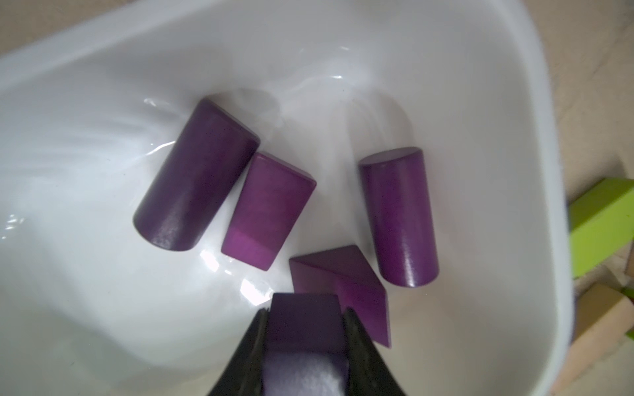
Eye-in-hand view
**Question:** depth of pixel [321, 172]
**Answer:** 0.122 m.

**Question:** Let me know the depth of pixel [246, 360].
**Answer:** 0.067 m.

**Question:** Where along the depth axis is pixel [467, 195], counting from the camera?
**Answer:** 0.091 m.

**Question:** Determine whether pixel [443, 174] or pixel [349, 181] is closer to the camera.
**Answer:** Pixel [443, 174].

